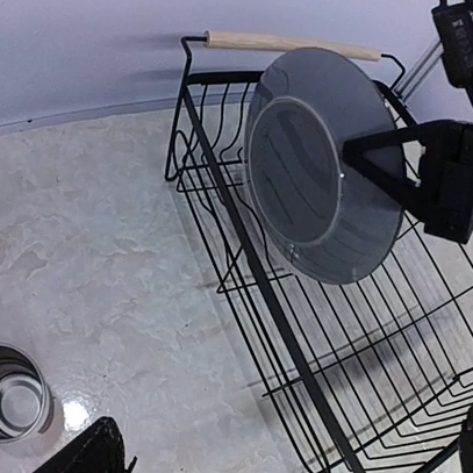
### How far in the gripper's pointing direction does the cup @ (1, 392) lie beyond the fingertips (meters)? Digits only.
0.143

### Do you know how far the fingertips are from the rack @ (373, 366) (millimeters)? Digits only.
418

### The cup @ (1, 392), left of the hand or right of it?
left

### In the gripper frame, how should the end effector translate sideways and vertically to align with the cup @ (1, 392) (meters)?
left 0.263 / down 0.172

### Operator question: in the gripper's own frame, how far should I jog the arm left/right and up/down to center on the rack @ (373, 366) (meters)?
right 0.108 / down 0.269

